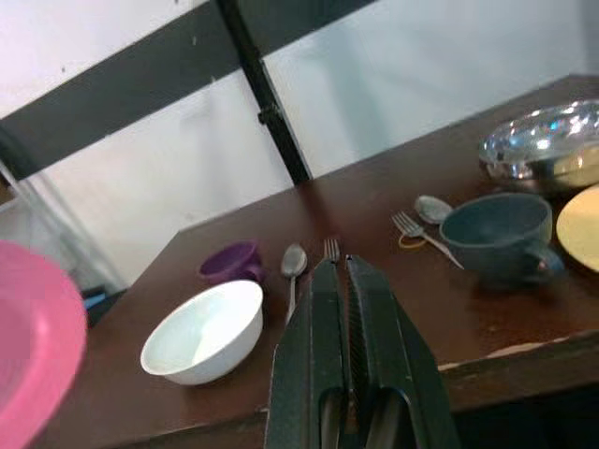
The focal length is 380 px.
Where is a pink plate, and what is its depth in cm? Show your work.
Pixel: (42, 313)
Opposite edges: (43, 258), (43, 426)
Span in pixels = 426 - 258 = 168 px
True span ~ 10.6 cm
Distance from the camera = focal length * true span / span in pixels = 380 * 10.6 / 168 = 24.0 cm
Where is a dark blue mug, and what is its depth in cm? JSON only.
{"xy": [498, 234], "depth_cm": 38.0}
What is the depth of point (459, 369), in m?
0.291
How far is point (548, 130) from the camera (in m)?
0.480
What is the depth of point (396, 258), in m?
0.453
